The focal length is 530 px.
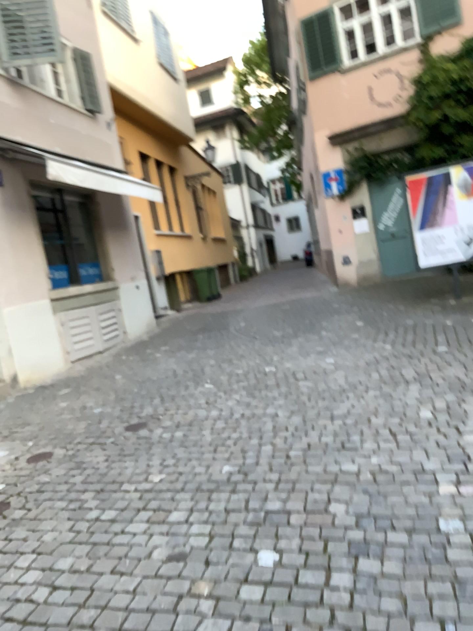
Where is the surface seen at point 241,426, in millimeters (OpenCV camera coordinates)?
(46, 885, 3994)

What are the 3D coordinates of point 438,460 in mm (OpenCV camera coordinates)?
(1147, 860, 3000)

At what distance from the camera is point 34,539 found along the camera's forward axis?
2.73 m

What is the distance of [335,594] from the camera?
2.02 meters

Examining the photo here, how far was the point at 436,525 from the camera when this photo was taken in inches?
95.0

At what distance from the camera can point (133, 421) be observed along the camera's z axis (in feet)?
14.6

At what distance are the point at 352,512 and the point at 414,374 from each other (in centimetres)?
225

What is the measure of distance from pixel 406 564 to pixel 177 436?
2.13 m

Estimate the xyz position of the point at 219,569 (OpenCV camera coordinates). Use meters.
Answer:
(-0.07, 1.11, 2.25)

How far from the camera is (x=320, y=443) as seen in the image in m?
3.46

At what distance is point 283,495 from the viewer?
111 inches

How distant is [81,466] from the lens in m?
3.64

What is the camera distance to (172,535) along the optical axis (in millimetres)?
2576

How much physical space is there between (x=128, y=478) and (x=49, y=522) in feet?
1.83

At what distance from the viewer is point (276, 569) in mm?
2207
